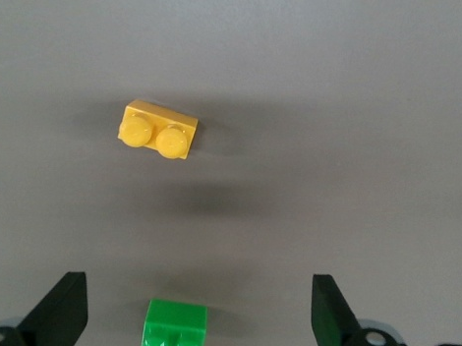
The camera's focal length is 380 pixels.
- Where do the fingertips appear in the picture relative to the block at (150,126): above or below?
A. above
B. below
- B
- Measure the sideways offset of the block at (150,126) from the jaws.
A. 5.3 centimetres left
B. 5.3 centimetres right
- A
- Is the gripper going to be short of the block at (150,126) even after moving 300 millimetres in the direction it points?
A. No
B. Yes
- A
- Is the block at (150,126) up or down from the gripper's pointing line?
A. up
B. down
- A
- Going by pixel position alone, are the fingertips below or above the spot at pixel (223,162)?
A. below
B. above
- A
